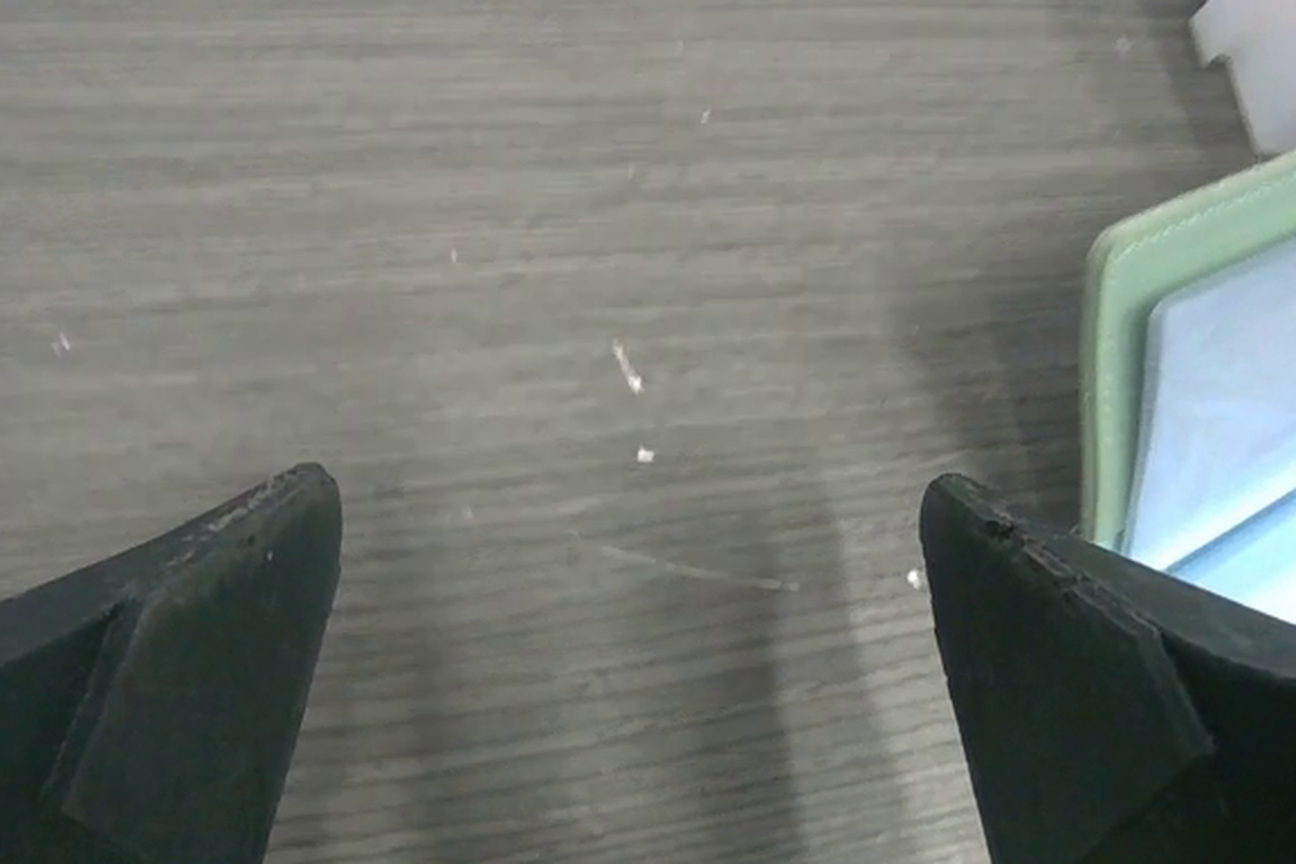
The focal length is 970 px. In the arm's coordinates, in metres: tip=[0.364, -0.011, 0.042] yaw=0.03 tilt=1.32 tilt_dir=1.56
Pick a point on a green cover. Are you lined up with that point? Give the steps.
Green cover: pixel (1173, 245)
Going straight down, the gripper lands at: (607, 541)
Offset right in the image ≈ 0.081 m
Offset up in the image ≈ 0.036 m
Image right, in the arm's axes = (cos(yaw), sin(yaw)) = (cos(0.03), sin(0.03)) = (1.000, 0.030)
Image up, in the arm's axes = (-sin(yaw), cos(yaw)) = (-0.030, 1.000)
Move = offset right * image right + offset up * image up = 0.081 * (1.000, 0.030) + 0.036 * (-0.030, 1.000) = (0.080, 0.038) m
Target = tip + move = (0.364, -0.011) + (0.080, 0.038) = (0.444, 0.027) m
Length of the move = sqrt(0.080^2 + 0.038^2) = 0.089 m
Lined up (within 0.02 m)? 0.089 >= 0.02, so no
